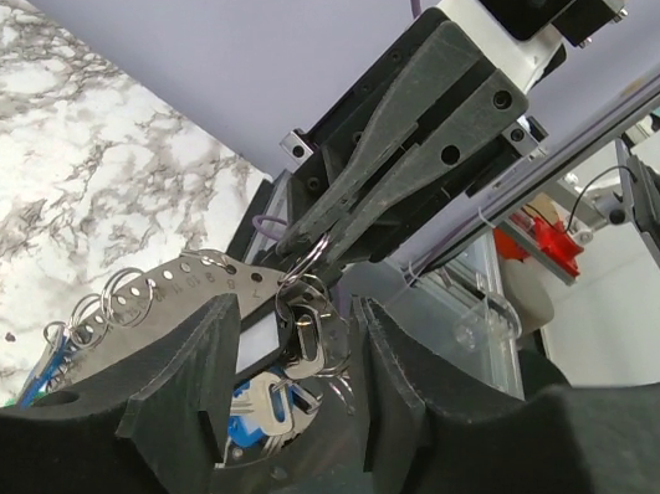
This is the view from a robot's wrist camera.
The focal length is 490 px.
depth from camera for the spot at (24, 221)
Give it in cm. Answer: approximately 50.1 centimetres
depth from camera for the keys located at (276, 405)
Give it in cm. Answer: approximately 19.6 centimetres
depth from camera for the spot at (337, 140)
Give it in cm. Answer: approximately 22.5 centimetres
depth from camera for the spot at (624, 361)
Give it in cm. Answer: approximately 247.4 centimetres
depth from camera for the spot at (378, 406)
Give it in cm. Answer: approximately 8.7 centimetres
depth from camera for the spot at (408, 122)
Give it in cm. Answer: approximately 19.6 centimetres
